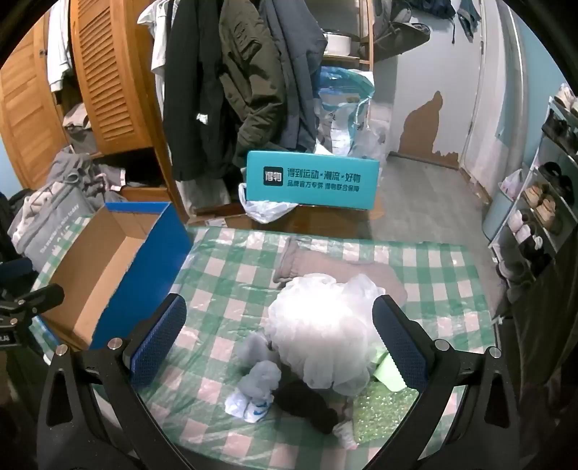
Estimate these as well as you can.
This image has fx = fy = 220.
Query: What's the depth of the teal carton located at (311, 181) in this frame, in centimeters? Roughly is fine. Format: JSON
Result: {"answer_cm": 55}
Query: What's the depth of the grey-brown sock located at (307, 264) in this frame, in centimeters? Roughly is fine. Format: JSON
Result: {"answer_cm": 30}
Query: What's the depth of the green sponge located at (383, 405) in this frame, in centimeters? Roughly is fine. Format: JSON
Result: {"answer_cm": 18}
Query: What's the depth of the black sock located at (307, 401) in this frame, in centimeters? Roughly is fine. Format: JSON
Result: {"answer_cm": 21}
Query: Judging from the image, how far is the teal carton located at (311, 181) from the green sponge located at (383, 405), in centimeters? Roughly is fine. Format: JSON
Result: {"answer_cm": 50}
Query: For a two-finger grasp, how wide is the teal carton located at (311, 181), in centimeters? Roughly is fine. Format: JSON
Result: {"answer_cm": 13}
